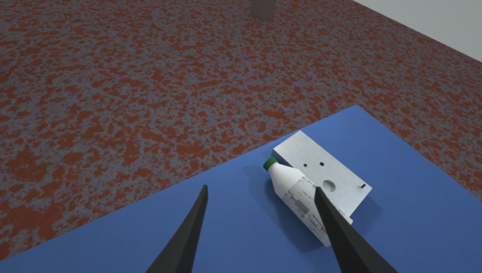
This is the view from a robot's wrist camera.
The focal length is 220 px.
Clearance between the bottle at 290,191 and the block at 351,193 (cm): 1.0 cm
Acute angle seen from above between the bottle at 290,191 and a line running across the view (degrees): 50 degrees
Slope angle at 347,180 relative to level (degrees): 0 degrees
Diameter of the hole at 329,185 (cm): 2.7 cm
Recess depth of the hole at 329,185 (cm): 0.8 cm
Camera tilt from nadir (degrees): 41 degrees
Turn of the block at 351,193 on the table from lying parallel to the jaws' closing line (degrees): 48 degrees
